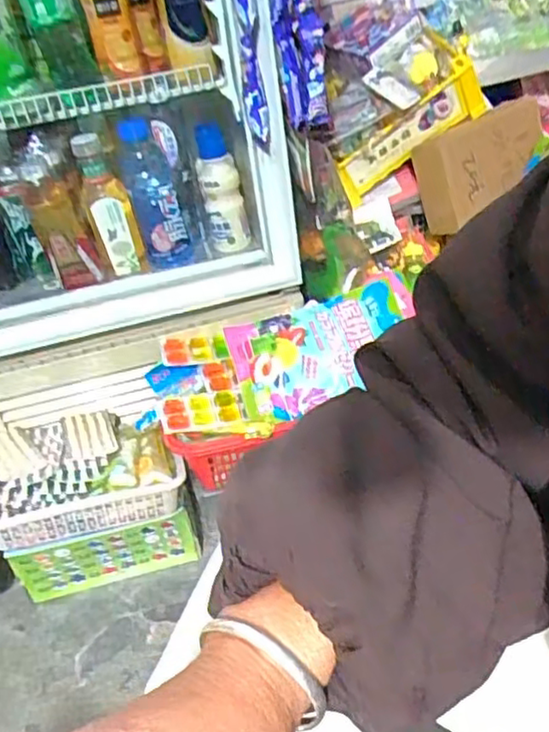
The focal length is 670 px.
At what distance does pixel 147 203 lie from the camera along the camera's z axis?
0.971 m

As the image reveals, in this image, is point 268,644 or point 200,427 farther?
point 200,427

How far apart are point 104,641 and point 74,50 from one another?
738 mm

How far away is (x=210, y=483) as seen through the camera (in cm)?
93.3

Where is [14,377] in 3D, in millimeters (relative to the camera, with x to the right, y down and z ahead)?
(-356, 17, 949)

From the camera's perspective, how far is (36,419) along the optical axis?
976 millimetres

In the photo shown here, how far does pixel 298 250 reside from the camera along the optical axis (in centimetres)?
99.4

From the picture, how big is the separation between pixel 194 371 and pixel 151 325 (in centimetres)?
9.8

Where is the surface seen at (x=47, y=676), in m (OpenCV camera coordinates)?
(-0.287, 0.393, 0.839)

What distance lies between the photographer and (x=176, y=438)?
0.864m

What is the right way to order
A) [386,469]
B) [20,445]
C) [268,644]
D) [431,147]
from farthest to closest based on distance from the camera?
[431,147]
[20,445]
[386,469]
[268,644]

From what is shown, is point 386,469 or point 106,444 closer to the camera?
point 386,469

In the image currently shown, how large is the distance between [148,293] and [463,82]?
61.4cm

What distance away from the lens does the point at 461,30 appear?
120.5 centimetres

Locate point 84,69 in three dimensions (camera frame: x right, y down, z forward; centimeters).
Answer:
(-23.2, -36.2, 87.3)

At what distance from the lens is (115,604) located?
91.4cm

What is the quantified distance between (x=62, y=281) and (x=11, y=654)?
51.3 centimetres

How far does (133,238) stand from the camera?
0.985m

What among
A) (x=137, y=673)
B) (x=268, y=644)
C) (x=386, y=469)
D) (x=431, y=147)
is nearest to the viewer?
(x=268, y=644)

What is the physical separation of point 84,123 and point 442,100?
0.559 meters

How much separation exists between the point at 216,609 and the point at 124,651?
65.6 cm

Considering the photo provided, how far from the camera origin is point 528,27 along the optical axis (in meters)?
1.165
